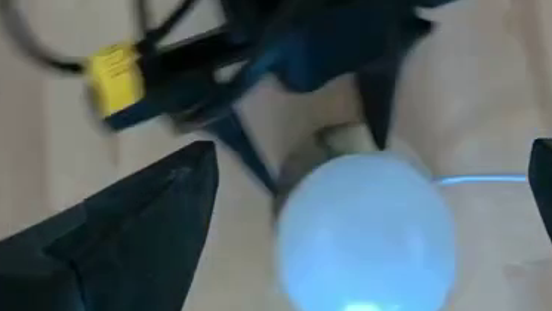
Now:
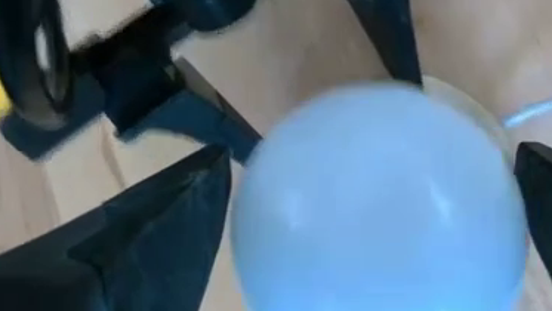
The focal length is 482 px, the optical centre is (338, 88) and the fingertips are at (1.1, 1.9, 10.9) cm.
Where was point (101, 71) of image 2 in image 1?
[169, 74]
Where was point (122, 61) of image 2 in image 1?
[187, 76]
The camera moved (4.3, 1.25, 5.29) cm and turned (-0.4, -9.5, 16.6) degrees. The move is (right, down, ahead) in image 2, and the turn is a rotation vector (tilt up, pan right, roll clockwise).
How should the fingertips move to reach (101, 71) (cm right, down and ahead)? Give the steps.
In image 1: (169, 74)
Lens distortion: small
Corrected for the turn = (169, 74) rotated by (0.4, 9.5, -16.6) degrees = (256, 107)
Shift in x = 256 - 101 = 155 px
Pixels from centre = 256 - 338 = -82 px
Depth = (focal length · move right - pixels from centre · move ahead) / shift = (482 · 4.3 - (-82) · 5.29) / 155 = (2072.6 - (-433.78)) / 155 = 2506.38 / 155 = 16.2 cm
Right of the camera = (x - centre x) · depth / focal length = (101 - 338) · 16.2 / 482 = -8.0 cm
Down from the camera = (y - centre y) · depth / focal length = (71 - 88) · 16.2 / 482 = -0.6 cm
Offset = (right, down, depth) - fingertips = (-8.0, -0.6, 16.2) - (1.1, 1.9, 10.9) = (-9.1, -2.5, 5.3) cm
Between the fingers? no
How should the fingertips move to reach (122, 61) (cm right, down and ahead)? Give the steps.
In image 1: (187, 76)
Lens distortion: small
Corrected for the turn = (187, 76) rotated by (0.4, 9.5, -16.6) degrees = (272, 104)
Shift in x = 272 - 122 = 150 px
Pixels from centre = 272 - 338 = -66 px
Depth = (focal length · move right - pixels from centre · move ahead) / shift = (482 · 4.3 - (-66) · 5.29) / 150 = (2072.6 - (-349.14)) / 150 = 2421.74 / 150 = 16.1 cm
Right of the camera = (x - centre x) · depth / focal length = (122 - 338) · 16.1 / 482 = -7.2 cm
Down from the camera = (y - centre y) · depth / focal length = (61 - 88) · 16.1 / 482 = -0.9 cm
Offset = (right, down, depth) - fingertips = (-7.2, -0.9, 16.1) - (1.1, 1.9, 10.9) = (-8.3, -2.8, 5.2) cm
Between the fingers? no
